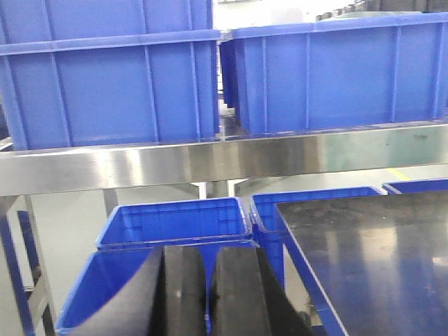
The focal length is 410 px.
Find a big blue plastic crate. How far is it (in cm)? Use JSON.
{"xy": [138, 88], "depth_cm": 62.6}
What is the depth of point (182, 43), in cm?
60.4
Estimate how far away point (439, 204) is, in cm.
57.8
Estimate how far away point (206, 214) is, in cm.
158.1
